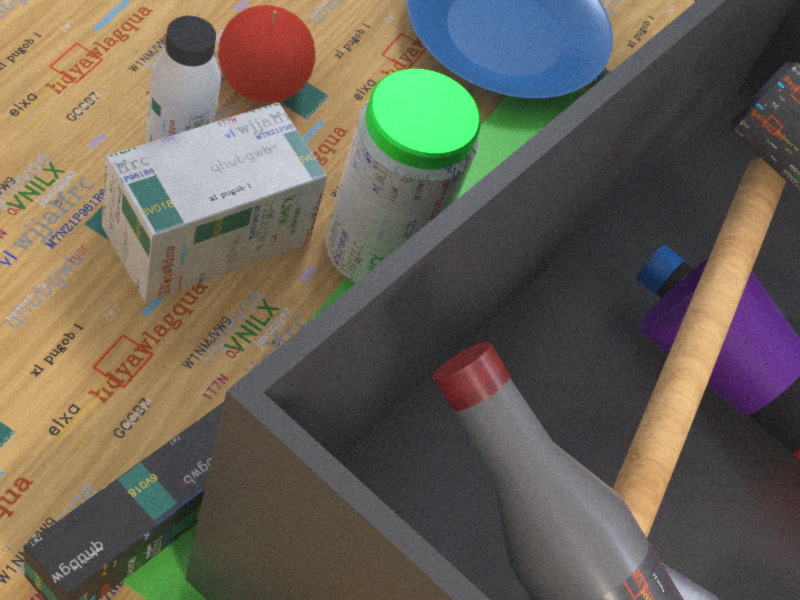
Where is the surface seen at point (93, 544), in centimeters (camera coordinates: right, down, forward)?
(-16.2, 12.9, 71.3)

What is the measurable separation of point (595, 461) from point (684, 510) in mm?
63

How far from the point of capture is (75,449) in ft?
2.595

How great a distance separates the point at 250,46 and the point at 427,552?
466mm

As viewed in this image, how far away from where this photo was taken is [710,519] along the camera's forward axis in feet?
2.792

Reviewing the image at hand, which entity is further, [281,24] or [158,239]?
[281,24]

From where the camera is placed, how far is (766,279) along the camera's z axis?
96.9 cm

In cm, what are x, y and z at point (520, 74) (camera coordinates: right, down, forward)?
(9.2, -17.2, 102.7)

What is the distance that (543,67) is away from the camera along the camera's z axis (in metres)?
1.036

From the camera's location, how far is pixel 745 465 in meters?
0.879

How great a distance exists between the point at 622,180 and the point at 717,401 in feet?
0.537

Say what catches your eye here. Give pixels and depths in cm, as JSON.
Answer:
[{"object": "bottle", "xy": [184, 80], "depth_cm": 83.4}]

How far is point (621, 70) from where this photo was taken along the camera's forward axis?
29.14 inches

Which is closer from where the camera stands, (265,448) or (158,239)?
(265,448)

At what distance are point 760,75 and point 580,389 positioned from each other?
1.060ft

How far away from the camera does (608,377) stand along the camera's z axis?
0.894 metres

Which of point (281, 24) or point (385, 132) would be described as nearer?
point (385, 132)

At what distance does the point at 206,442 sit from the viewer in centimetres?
75.9
